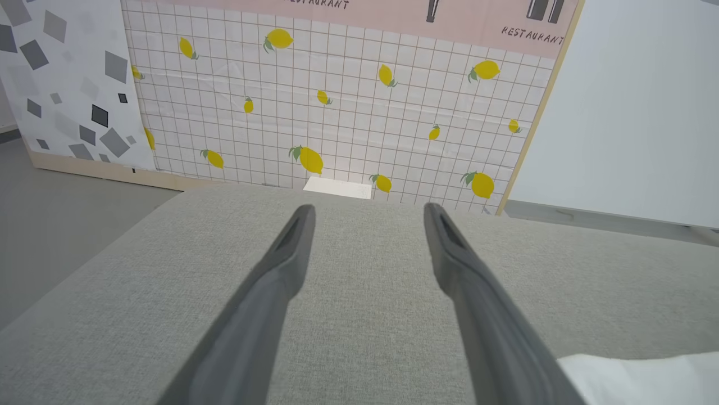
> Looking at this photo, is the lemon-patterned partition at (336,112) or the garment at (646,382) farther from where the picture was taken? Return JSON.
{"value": "lemon-patterned partition"}
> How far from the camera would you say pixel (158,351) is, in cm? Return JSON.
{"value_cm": 19.8}
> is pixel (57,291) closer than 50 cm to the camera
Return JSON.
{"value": true}
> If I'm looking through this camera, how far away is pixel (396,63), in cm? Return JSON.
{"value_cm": 78.1}
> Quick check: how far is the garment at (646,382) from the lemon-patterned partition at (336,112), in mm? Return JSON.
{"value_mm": 826}
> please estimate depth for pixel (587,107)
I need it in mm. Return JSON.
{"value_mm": 945}
